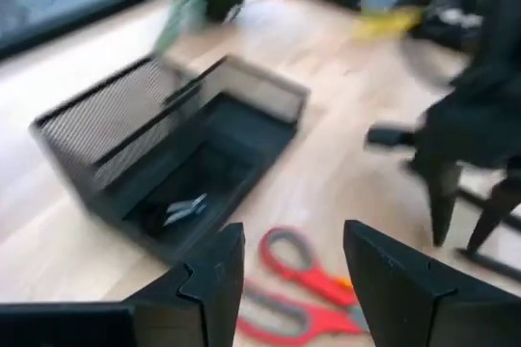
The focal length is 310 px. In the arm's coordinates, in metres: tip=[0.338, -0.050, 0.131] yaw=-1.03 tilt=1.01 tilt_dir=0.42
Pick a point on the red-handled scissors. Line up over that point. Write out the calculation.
Red-handled scissors: at (304, 280)
Where the gripper would land: (241, 324)
Error right in the picture ≈ 0.048 m
Error up in the picture ≈ 0.033 m
Picture right, in the arm's axes = (cos(yaw), sin(yaw)) = (cos(-1.03), sin(-1.03)) = (0.515, -0.857)
Picture up, in the arm's axes = (-sin(yaw), cos(yaw)) = (0.857, 0.515)
Move = error right · picture right + error up · picture up = 0.048 · (0.515, -0.857) + 0.033 · (0.857, 0.515) = (0.053, -0.024) m
Target = tip + move = (0.338, -0.050) + (0.053, -0.024) = (0.391, -0.074) m
Distance to move = √(0.053² + (-0.024)²) = 0.058 m
Lined up to begin with (within 0.02 m)? 0.058 ≥ 0.02, so no
